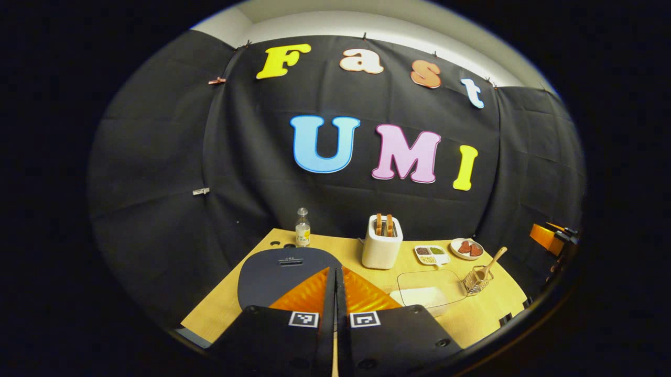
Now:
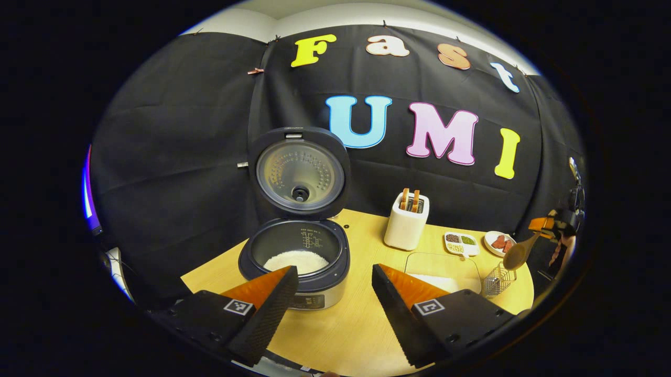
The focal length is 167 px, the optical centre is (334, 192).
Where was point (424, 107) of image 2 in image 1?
[391, 129]
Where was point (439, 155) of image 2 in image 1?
[403, 176]
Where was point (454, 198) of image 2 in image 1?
[417, 214]
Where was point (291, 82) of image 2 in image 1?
[253, 96]
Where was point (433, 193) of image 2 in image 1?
[397, 212]
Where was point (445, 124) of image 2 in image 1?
[410, 146]
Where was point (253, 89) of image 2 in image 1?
[212, 102]
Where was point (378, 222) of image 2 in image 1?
[350, 245]
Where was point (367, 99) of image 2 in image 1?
[334, 120]
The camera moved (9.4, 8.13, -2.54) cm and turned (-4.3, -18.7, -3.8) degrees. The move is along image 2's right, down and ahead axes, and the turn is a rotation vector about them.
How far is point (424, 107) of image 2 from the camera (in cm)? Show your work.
Match in image 1: (391, 129)
Lens distortion: too large to triangulate
Depth ≈ 59.3 cm
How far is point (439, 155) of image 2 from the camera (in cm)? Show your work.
Match in image 1: (403, 176)
Lens distortion: too large to triangulate
Depth ≈ 64.3 cm
